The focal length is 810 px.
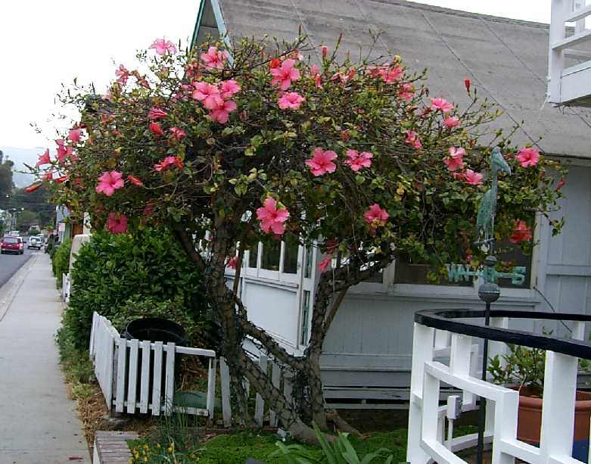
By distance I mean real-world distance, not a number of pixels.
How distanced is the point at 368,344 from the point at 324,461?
114 inches

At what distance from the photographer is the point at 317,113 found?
214 inches

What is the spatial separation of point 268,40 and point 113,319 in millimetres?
3615

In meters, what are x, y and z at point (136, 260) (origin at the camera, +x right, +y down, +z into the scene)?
(-1.99, 0.35, 10.18)

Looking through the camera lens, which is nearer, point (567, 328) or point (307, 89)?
point (307, 89)

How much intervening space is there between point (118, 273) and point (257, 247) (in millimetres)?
1839

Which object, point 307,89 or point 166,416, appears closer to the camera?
point 307,89

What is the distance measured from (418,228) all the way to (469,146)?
0.76 meters

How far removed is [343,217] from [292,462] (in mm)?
1763

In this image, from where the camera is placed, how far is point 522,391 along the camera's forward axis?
5000mm

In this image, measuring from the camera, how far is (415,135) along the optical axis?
559 centimetres

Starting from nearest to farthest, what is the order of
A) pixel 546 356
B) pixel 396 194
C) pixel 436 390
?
1. pixel 546 356
2. pixel 436 390
3. pixel 396 194

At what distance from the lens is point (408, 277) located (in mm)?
7961

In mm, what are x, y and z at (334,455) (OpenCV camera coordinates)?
(219, 1264, 4602)

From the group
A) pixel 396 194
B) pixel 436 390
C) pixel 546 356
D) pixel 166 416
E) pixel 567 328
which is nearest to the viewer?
pixel 546 356

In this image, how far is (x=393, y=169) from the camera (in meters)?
5.65

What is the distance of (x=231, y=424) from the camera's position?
23.1 ft

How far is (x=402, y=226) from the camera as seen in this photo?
591 centimetres

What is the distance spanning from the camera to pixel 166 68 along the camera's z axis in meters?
5.63

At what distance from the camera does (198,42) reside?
11250mm

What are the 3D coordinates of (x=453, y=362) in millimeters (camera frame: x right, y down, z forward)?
(720, 596, 3697)

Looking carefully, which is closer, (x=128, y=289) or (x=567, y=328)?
(x=567, y=328)

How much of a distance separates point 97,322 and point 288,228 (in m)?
4.47
